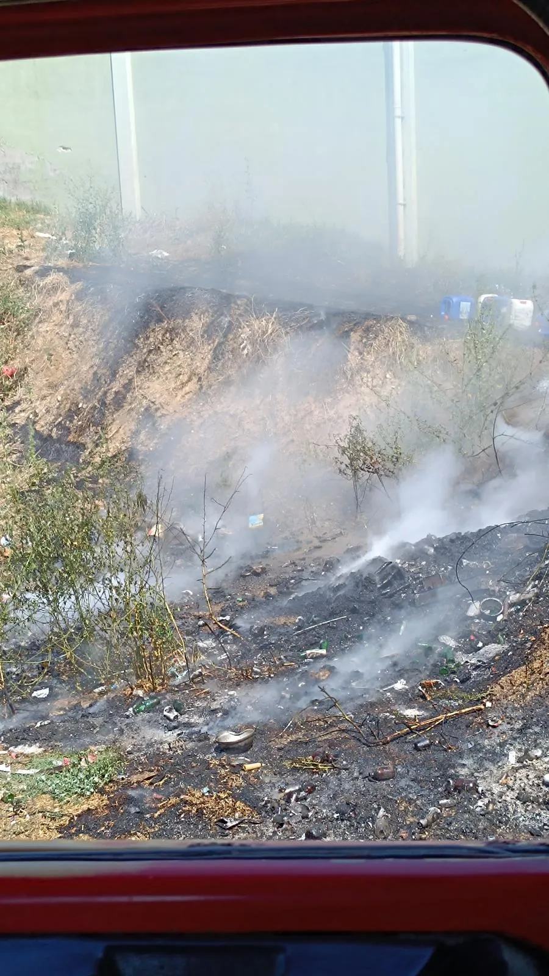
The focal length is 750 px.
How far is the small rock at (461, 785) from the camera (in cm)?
335.0
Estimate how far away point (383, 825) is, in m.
3.17
